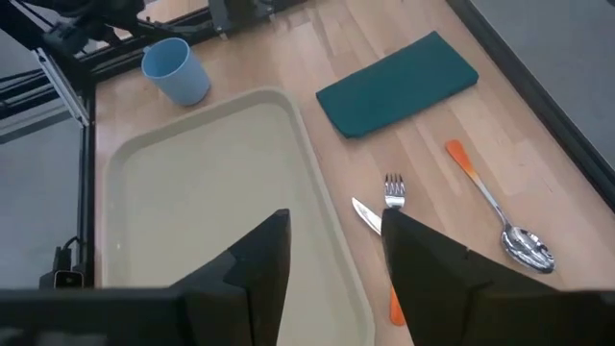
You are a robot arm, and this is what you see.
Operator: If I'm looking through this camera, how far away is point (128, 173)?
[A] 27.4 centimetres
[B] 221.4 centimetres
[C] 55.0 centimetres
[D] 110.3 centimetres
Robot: C
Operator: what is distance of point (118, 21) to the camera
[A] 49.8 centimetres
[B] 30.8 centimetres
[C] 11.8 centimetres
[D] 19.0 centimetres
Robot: A
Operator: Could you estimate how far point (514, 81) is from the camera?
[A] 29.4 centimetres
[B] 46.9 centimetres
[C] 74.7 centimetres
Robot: B
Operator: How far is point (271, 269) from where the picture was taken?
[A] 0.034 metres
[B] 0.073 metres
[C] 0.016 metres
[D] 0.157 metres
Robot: B
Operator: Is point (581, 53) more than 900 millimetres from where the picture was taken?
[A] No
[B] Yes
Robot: B
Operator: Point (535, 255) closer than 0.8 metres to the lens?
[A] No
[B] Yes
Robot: B
